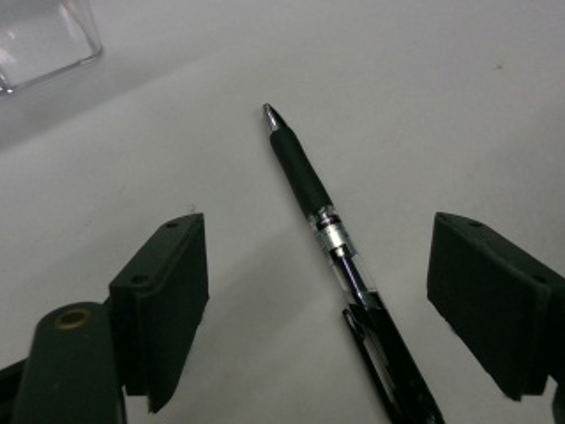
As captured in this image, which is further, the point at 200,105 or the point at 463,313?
the point at 200,105

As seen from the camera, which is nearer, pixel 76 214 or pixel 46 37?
pixel 76 214

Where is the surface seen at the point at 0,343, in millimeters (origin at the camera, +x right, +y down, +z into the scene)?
(-88, 41, 120)

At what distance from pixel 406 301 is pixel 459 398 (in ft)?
0.123

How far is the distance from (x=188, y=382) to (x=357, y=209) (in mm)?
92

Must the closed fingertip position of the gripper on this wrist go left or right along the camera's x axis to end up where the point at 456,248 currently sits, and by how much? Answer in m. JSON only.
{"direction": "right", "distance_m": 0.029}

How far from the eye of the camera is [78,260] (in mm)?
134

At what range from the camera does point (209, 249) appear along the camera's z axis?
143 millimetres

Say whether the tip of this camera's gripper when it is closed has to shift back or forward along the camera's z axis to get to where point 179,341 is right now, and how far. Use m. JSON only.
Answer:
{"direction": "back", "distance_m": 0.035}

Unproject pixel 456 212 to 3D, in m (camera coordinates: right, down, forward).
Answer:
(0.077, 0.000, 0.168)

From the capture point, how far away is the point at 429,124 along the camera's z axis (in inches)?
7.38

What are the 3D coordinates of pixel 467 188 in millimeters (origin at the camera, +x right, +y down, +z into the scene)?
(85, -11, 175)

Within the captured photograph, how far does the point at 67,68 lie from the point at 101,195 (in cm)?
6.5

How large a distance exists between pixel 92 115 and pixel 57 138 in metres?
0.017

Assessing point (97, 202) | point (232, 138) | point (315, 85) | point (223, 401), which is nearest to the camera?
point (223, 401)

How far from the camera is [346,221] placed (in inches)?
6.21

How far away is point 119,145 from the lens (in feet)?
0.510

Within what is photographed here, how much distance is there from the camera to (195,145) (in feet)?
0.528

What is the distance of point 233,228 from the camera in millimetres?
148

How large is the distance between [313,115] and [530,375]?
0.445ft

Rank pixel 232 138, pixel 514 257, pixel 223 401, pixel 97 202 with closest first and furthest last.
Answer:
pixel 514 257, pixel 223 401, pixel 97 202, pixel 232 138

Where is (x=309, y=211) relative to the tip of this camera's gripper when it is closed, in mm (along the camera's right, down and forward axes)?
(-1, -7, 36)

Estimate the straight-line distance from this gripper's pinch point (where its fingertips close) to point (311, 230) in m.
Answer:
0.041

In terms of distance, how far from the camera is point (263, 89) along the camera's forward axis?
18.0cm

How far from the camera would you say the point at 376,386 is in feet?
0.429

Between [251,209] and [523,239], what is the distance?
12.1 cm
